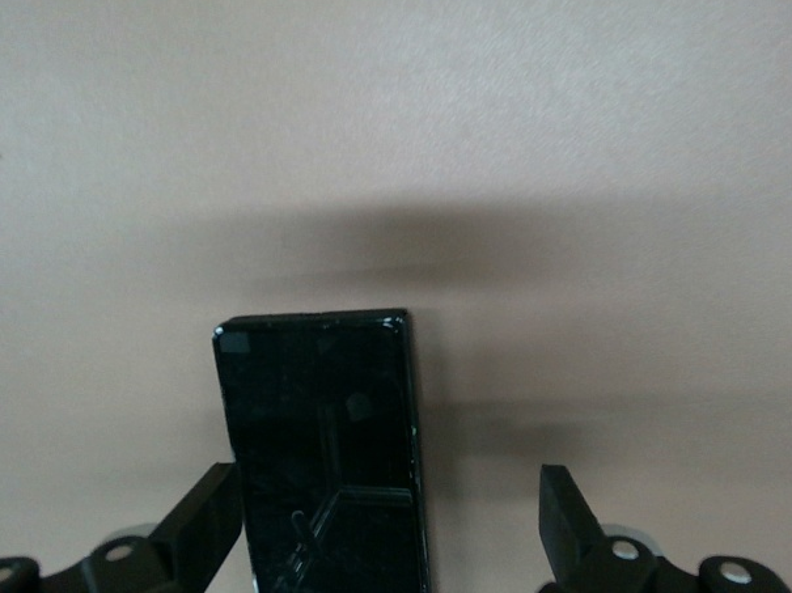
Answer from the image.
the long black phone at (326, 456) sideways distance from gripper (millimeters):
25 left
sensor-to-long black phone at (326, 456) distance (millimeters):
185
